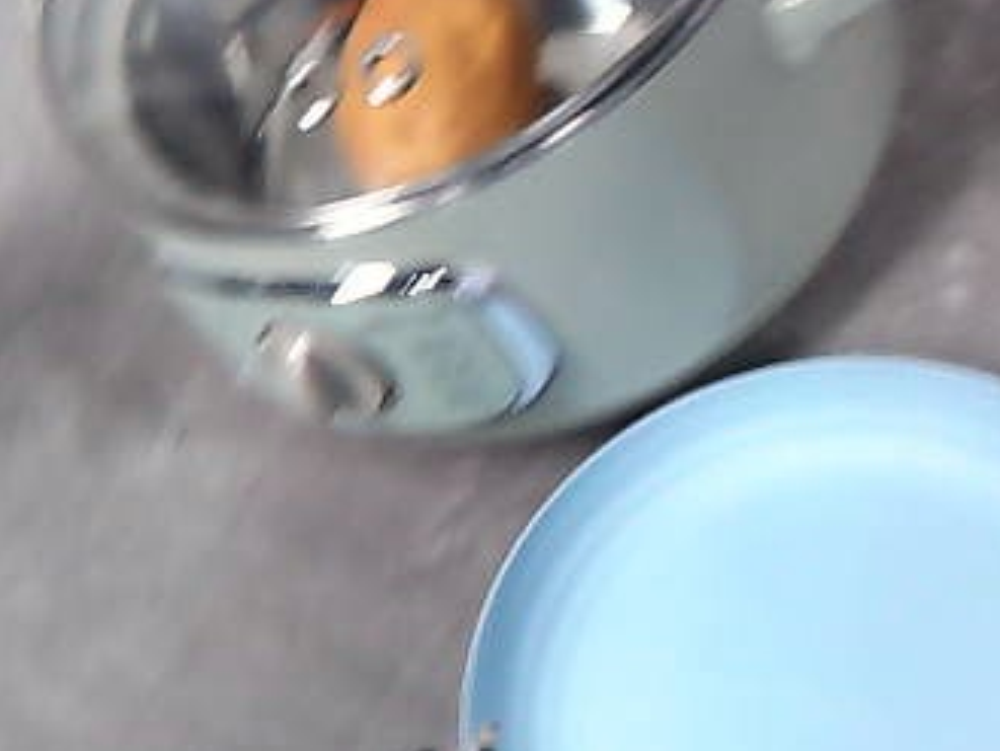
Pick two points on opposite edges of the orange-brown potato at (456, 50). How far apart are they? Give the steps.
Actual size: about 6.3 cm
Edges: (342, 97), (531, 21)
Apparent size = sqrt((531 - 342)^2 + (97 - 21)^2) = 204 px
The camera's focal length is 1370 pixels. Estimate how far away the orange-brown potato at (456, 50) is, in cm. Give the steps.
Depth = focal length * actual size / apparent size = 1370 * 6.3 / 204 = 42.3 cm
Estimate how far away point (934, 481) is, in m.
0.392
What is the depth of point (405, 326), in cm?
37.3
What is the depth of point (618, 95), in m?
0.328
